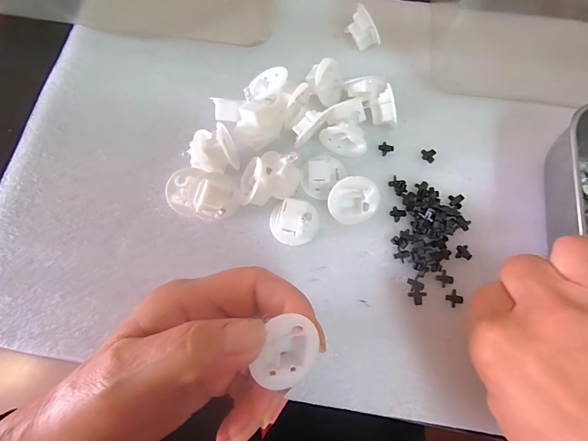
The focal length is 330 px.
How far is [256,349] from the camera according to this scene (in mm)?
131

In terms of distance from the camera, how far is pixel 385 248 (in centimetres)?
22.0

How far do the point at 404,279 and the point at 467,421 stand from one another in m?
0.08

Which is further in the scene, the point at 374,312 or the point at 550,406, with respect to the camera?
the point at 374,312

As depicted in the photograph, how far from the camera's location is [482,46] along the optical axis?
0.26 meters

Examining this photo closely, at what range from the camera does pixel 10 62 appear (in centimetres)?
29.9

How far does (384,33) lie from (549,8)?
0.14 metres

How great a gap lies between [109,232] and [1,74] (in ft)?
0.62

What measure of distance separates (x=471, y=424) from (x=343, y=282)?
0.10m

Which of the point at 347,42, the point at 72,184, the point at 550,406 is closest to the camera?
the point at 550,406

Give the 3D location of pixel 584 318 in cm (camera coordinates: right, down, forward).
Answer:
(11.3, 3.8, 12.8)

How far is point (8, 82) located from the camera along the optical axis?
299 mm

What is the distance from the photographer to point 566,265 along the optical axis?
0.500 feet

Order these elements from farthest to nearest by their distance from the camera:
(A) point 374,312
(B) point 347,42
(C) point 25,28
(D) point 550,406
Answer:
1. (C) point 25,28
2. (B) point 347,42
3. (A) point 374,312
4. (D) point 550,406

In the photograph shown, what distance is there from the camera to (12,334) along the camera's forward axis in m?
0.20

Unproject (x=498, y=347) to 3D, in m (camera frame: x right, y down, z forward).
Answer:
(0.085, 0.053, 0.138)

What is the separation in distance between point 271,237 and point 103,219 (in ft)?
0.40

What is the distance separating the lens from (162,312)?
0.479 ft

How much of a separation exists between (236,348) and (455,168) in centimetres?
19.3

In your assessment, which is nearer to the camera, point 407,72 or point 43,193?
point 43,193

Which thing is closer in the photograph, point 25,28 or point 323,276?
point 323,276

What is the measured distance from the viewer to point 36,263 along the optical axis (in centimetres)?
21.7

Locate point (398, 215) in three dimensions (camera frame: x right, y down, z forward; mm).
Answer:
(71, -3, 224)
